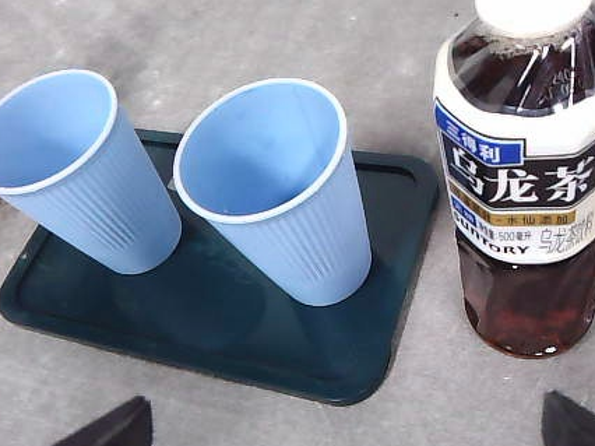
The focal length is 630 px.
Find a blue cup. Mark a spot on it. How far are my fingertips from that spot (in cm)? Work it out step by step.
Where the fingertips would meet: at (351, 414), depth ~ 12.3 cm
Blue cup: at (57, 150), depth ~ 36.9 cm
Forward = object depth - fingertip depth = 36.9 - 12.3 = 24.6 cm
Right of the fingertips ~ -16.9 cm
Down from the fingertips ~ -9.6 cm
Straight-line distance = sqrt(forward**2 + right**2 + down**2) = sqrt(24.6**2 + (-16.9)**2 + (-9.6)**2) = 31.4 cm
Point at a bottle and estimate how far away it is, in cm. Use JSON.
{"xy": [535, 83], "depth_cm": 17.6}
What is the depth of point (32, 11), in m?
0.578
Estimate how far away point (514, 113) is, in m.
0.179
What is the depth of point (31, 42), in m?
0.555
